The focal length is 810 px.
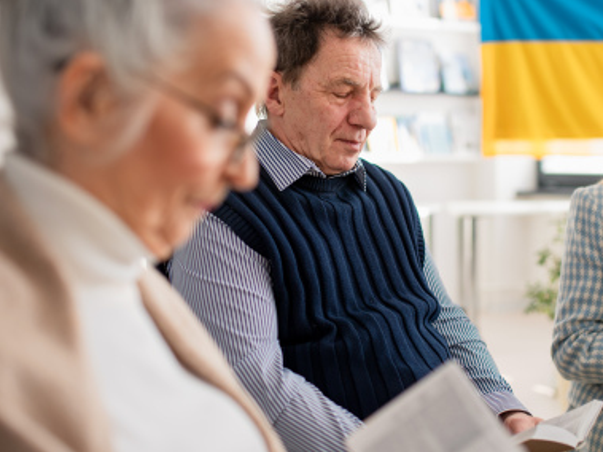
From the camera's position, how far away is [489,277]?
5.78 meters

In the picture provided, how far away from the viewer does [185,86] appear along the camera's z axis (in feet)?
2.31

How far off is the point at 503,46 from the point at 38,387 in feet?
13.4

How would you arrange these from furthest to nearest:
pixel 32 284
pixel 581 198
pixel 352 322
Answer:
pixel 581 198 → pixel 352 322 → pixel 32 284

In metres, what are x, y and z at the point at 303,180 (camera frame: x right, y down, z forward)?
(0.00, -0.09, 1.64)

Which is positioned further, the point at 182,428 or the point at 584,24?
the point at 584,24

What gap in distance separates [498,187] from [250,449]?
5.15 metres

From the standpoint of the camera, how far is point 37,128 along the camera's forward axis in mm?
719

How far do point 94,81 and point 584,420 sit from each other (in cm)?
101

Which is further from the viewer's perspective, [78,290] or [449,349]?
[449,349]

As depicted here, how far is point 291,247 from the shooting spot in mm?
1523

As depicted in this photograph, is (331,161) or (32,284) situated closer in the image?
(32,284)

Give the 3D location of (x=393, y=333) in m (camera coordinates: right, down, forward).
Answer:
(0.17, 0.20, 1.54)

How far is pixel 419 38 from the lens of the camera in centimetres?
563

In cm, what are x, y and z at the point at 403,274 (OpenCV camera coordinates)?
(21, 10, 167)

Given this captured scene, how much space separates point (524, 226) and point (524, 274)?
1.14ft

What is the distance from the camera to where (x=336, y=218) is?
1625mm

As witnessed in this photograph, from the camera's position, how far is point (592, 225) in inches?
75.0

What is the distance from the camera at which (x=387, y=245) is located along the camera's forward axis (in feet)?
5.47

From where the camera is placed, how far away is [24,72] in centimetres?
70

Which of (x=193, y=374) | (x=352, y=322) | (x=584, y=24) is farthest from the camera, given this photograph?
(x=584, y=24)

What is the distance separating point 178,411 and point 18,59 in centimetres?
34

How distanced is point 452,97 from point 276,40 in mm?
4316
